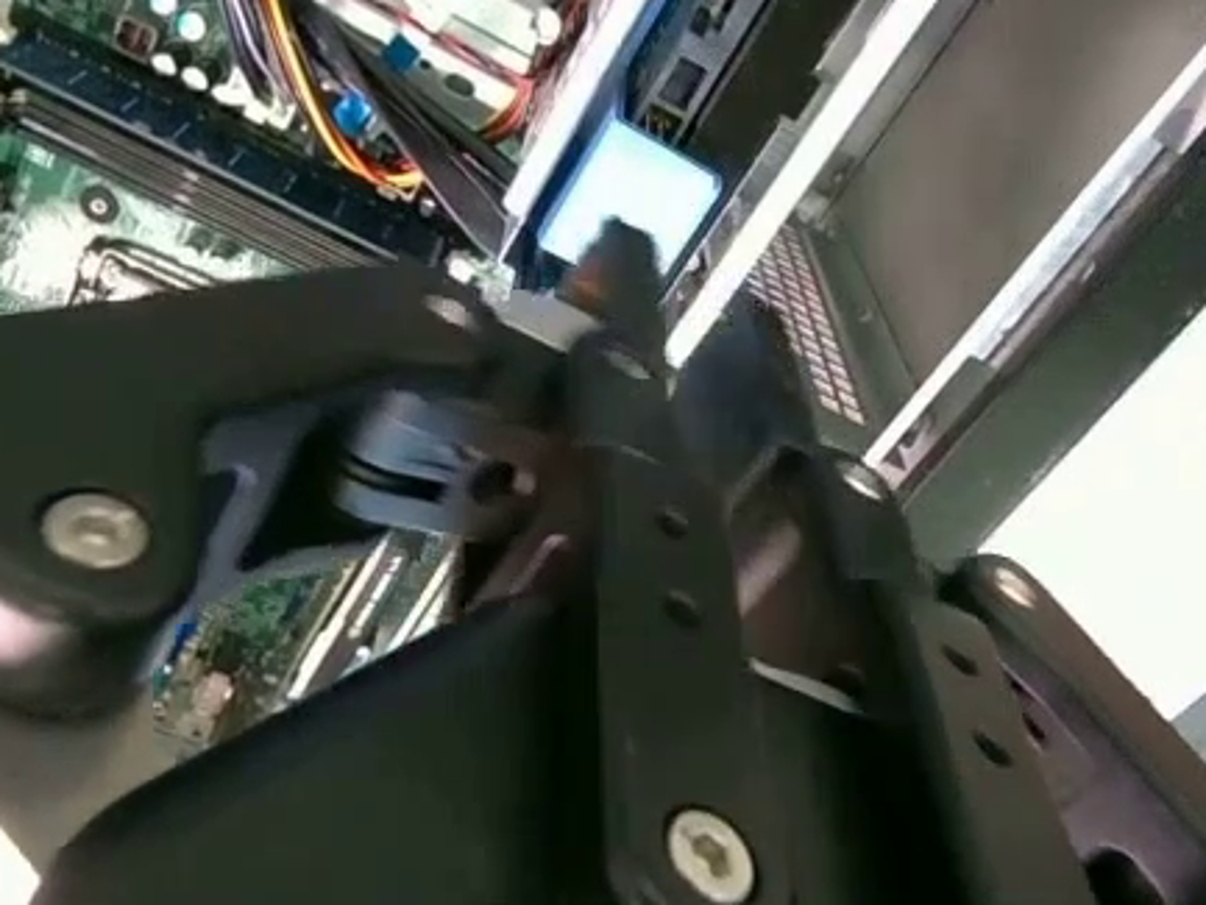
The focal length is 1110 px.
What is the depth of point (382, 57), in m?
0.275
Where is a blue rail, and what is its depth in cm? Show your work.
Location: (630, 187)
Endpoints: (571, 176), (686, 245)
Apparent size = sqrt((686 - 571)**2 + (245 - 176)**2) = 134 px
Actual size ~ 2.3 cm
Depth = focal length * actual size / apparent size = 1110 * 2.3 / 134 = 19.1 cm
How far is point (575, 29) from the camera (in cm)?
23.6
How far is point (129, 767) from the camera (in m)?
0.069
